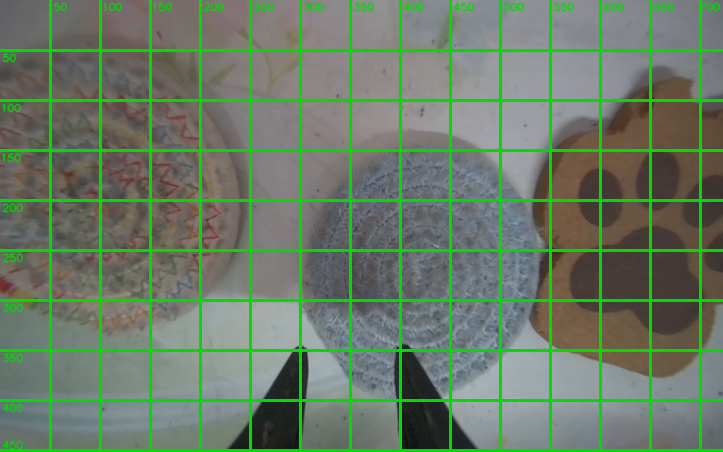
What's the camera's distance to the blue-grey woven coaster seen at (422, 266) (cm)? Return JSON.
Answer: {"value_cm": 11.2}
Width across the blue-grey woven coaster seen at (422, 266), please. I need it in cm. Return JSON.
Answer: {"value_cm": 10.7}
